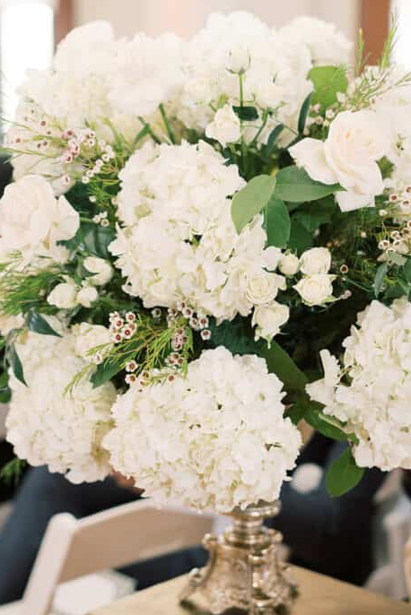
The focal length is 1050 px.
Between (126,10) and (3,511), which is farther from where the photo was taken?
(126,10)

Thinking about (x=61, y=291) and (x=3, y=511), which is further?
(x=3, y=511)

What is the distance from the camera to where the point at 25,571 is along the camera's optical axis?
7.34ft

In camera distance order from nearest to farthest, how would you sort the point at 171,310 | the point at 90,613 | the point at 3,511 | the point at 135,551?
the point at 171,310 < the point at 90,613 < the point at 135,551 < the point at 3,511

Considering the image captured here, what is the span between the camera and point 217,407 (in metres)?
0.99

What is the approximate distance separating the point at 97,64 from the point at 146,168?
0.59 ft

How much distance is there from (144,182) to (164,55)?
0.55 feet

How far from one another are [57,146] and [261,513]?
1.56 ft

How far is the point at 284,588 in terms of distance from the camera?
49.0 inches

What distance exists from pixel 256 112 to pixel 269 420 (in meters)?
0.31

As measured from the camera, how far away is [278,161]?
1156 millimetres

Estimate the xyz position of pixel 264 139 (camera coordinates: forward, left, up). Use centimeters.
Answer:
(111, -6, 18)

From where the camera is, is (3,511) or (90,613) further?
(3,511)

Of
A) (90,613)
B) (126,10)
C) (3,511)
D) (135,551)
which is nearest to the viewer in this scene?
(90,613)

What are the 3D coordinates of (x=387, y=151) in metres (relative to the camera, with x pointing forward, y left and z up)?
(1.00, -0.18, 0.15)

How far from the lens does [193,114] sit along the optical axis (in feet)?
3.59

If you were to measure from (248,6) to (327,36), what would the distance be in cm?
216

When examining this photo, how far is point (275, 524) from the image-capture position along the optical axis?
2.03 metres

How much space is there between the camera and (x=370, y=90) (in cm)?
106

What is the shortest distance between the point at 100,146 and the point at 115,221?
78 mm

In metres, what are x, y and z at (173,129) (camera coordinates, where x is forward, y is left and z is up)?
(1.14, 0.03, 0.19)

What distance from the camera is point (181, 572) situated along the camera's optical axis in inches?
84.3

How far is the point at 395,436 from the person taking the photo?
100 cm
